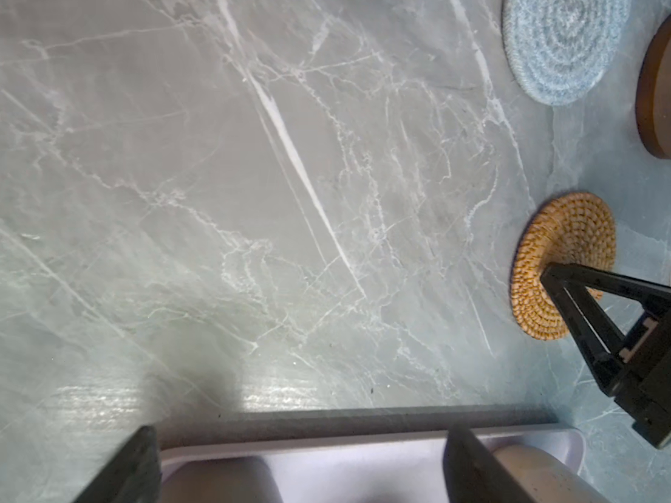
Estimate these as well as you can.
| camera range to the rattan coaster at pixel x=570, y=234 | 29 cm |
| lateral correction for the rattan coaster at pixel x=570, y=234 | right: 19 cm |
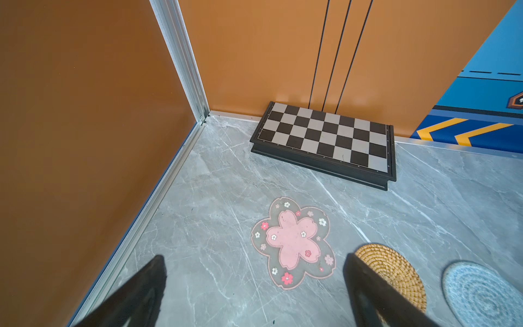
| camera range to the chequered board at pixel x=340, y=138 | 44 cm |
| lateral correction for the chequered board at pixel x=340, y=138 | right: 20 cm |
